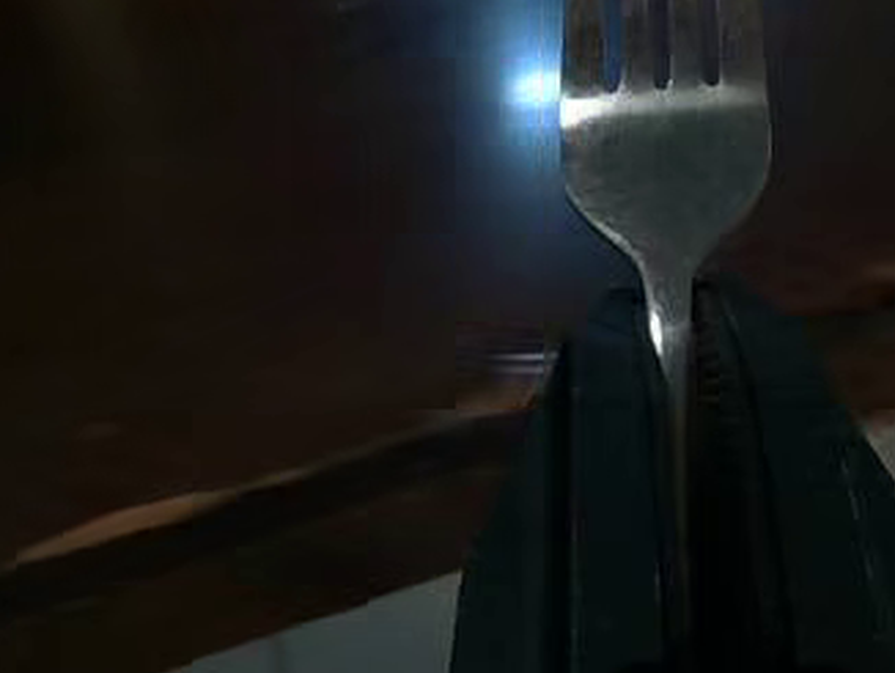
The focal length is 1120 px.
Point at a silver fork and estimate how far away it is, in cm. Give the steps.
Location: (663, 149)
Opposite edges: (566, 175), (764, 175)
Apparent size = 764 − 566 = 198 px
True size ≈ 2.1 cm
Depth = focal length × true size / apparent size = 1120 × 2.1 / 198 = 11.9 cm
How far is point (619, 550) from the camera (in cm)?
7.3
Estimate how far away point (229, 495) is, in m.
0.182
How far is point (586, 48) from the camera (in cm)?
13.1
